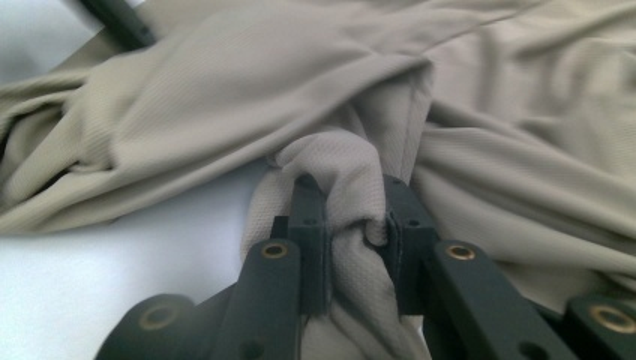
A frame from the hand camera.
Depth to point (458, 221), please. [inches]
Approx. 3.9 in
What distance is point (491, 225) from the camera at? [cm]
Approx. 9.6 cm
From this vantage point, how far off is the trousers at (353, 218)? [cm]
Approx. 8.6 cm
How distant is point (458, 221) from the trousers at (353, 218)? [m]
Approx. 0.035 m
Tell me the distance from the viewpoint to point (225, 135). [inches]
Approx. 3.8 in
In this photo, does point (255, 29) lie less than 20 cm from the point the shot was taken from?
Yes
